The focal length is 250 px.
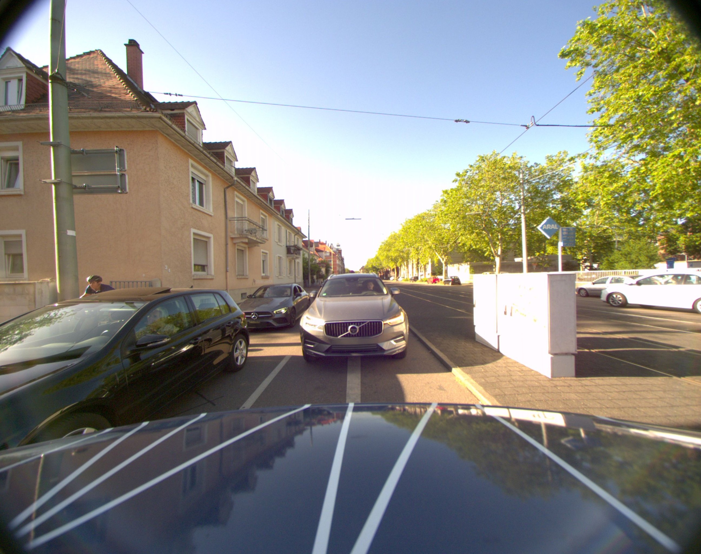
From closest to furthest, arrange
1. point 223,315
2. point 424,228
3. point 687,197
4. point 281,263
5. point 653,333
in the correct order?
point 223,315 → point 653,333 → point 687,197 → point 281,263 → point 424,228

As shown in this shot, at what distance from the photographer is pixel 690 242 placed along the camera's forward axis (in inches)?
1383

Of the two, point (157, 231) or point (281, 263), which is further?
point (281, 263)

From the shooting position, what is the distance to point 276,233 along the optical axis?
76.1 ft

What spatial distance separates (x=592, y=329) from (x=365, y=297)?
20.2 ft

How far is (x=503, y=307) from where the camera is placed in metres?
4.16

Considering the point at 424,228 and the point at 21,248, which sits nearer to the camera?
the point at 21,248

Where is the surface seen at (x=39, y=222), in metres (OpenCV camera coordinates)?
(-11.66, -2.14, 9.20)

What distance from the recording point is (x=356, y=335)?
385 centimetres

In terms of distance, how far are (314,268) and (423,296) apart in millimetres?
23422

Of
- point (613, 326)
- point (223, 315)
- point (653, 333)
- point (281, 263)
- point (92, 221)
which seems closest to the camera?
point (223, 315)

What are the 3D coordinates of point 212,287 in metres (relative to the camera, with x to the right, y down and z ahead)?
(-7.15, 0.42, 12.64)

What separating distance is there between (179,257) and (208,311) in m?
8.17

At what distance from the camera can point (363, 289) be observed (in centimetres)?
608

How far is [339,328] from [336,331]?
0.45 ft

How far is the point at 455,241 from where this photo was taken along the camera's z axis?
40.7 m

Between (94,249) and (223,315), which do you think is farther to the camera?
(94,249)

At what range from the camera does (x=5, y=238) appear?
926 cm

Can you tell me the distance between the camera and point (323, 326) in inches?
152

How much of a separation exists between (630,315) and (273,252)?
72.0 feet

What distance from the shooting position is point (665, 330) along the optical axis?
20.4 ft

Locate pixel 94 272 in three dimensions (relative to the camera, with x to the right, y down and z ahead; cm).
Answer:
(-965, -28, 923)

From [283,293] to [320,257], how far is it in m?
57.3
